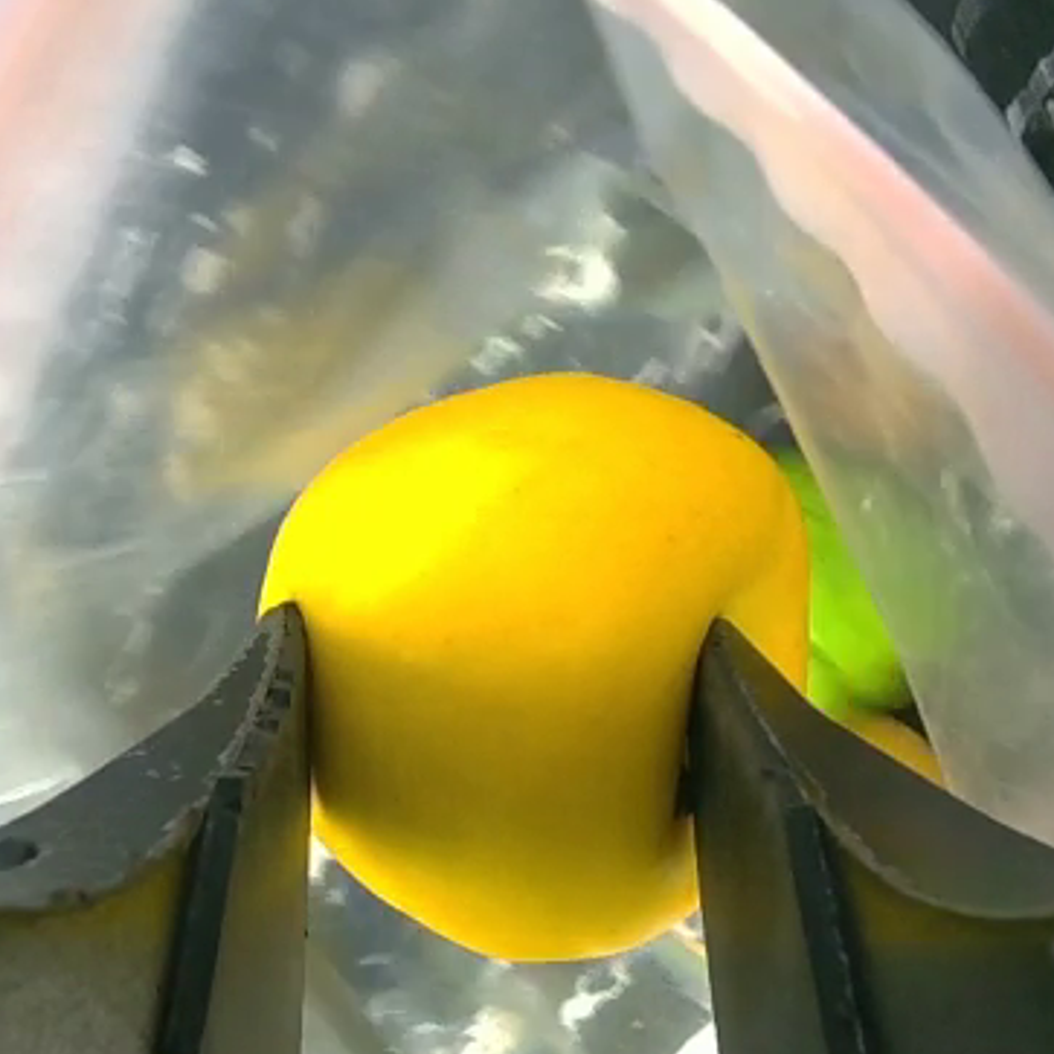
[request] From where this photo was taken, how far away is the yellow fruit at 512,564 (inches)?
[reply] around 5.1 inches
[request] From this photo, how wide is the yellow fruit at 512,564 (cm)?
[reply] around 5.3 centimetres
